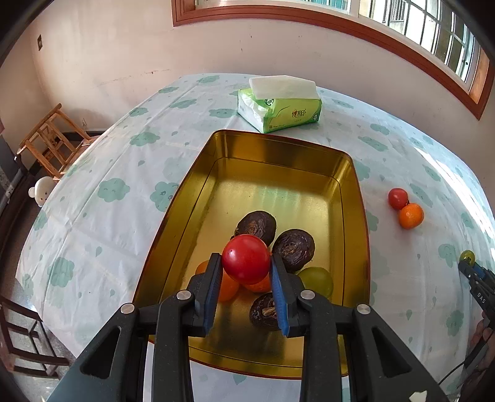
range to the green tomato at (317, 280) - 14.0 centimeters
estimated depth of the red tomato at (244, 256) - 10.6 centimeters
the green tissue pack at (270, 112) / the red tomato at (244, 256) distance - 24.9 centimeters
